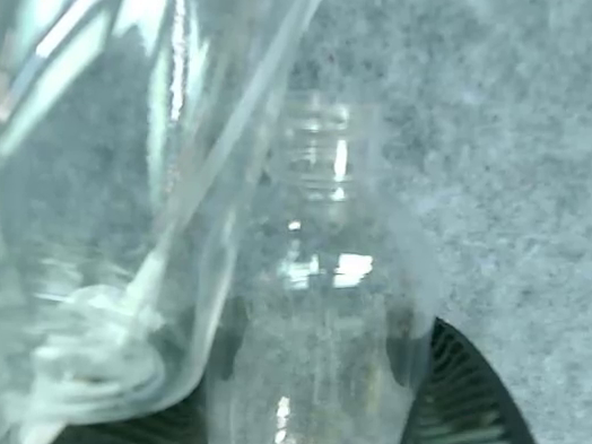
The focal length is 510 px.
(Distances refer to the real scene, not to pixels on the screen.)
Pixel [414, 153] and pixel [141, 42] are 2.4 inches apart.
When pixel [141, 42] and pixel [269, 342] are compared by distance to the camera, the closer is pixel [141, 42].
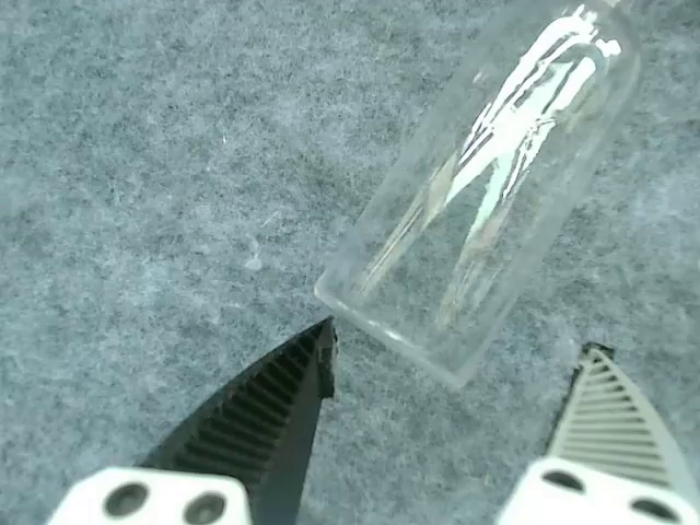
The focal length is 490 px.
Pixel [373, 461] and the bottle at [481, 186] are 3.2 inches apart.
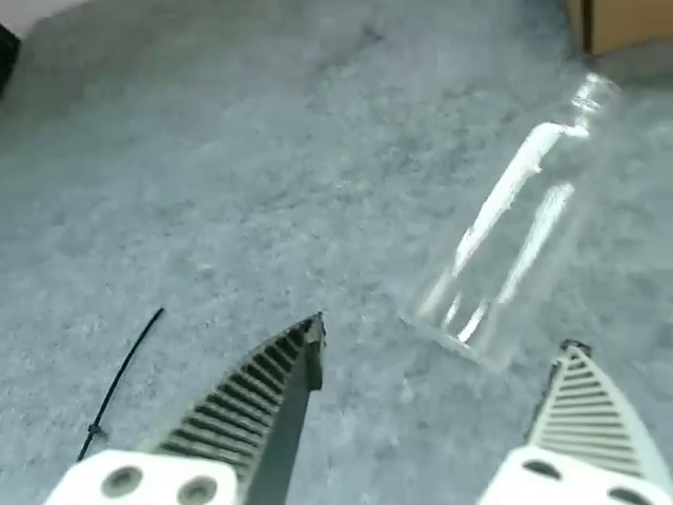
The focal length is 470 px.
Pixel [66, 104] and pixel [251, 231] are 10.1 inches apart.
